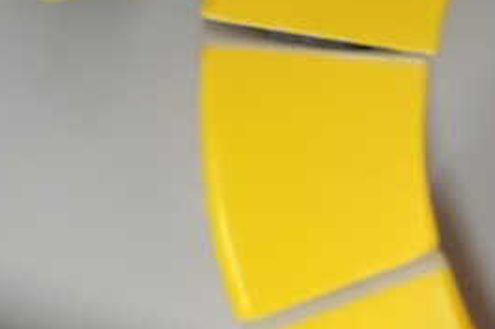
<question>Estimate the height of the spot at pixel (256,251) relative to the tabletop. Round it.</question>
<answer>4 cm.</answer>
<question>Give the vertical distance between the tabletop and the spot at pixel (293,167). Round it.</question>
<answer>3 cm.</answer>
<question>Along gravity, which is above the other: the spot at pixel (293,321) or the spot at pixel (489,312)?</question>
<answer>The spot at pixel (293,321).</answer>
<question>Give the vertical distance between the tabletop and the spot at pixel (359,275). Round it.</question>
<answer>3 cm.</answer>
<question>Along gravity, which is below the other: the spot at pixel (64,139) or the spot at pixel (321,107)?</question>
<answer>The spot at pixel (64,139).</answer>
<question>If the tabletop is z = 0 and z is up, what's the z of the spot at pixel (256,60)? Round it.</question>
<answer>3 cm.</answer>
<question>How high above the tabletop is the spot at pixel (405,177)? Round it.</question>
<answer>3 cm.</answer>
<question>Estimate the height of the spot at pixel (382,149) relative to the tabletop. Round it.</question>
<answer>3 cm.</answer>
